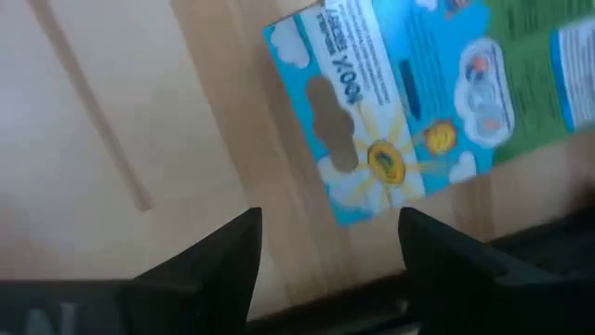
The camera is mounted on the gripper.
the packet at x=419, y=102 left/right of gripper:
right
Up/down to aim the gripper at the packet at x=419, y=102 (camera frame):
up
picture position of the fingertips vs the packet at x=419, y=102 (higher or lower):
lower
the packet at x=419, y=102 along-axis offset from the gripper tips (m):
0.007
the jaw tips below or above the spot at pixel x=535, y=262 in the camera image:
above
